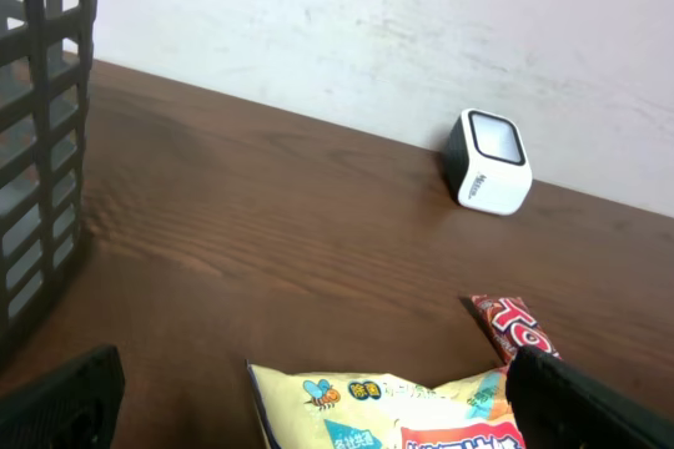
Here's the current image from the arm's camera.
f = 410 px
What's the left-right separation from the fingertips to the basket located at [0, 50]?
Something like 3.8 in left.
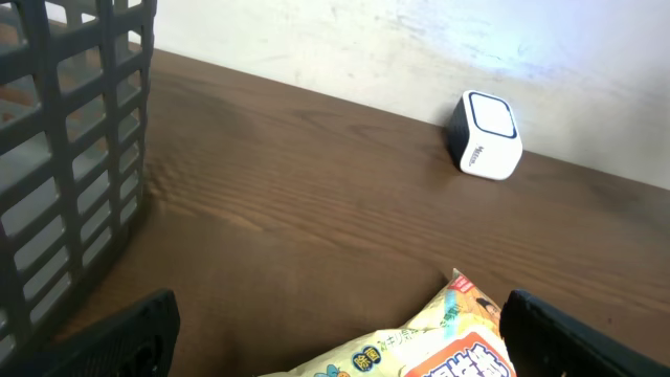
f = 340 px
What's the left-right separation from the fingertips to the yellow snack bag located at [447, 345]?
Something like 2.9 in right.
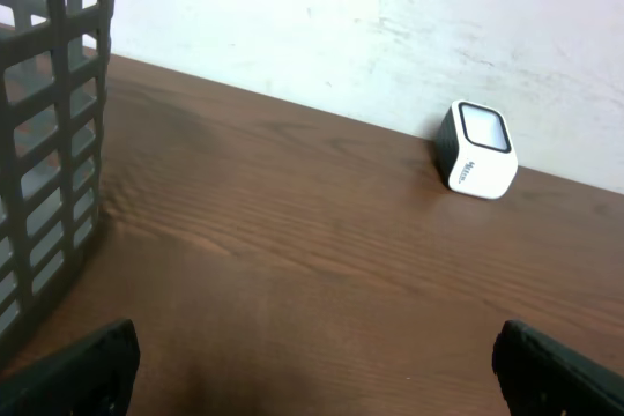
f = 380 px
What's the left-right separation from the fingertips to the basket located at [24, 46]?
Something like 3.8 in left.
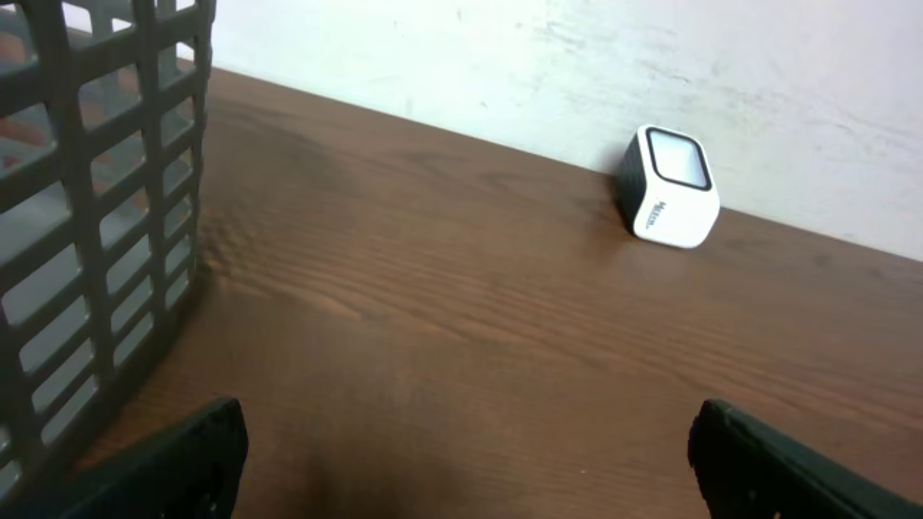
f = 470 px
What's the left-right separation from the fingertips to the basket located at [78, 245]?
Something like 4.7 in left.
